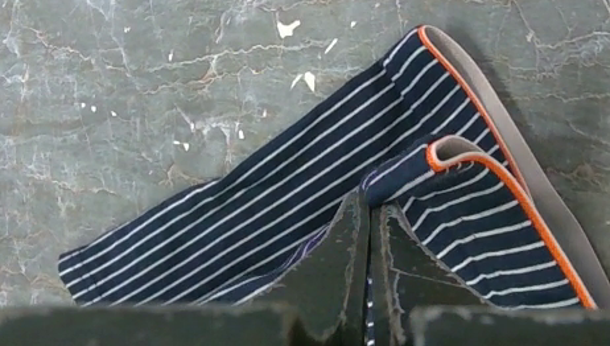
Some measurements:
### Give me the range from the camera to point (608, 292). Round it. Reply in plain English.
Depth: 7 inches.

### From this vantage point, how far off is point (523, 204)? Round it. Reply in plain English.
Somewhere near 8 inches.

### hey which is further back, point (155, 37) or point (23, 176)
Reply in plain English.
The farther one is point (23, 176).

### Please tell me the depth of point (366, 218) as seen from the camera. Round it. Reply in plain English.
The depth is 5 inches.

### Guess how far point (145, 23) is from the lens. Round it. Reply in plain English.
Depth: 11 inches.

### Tell me how far it is between point (23, 176) and point (145, 23). Round it. Reply in plain English.
Roughly 5 inches.

### Quick one: depth of point (563, 250)? Round it. Reply in plain English.
Close to 8 inches.

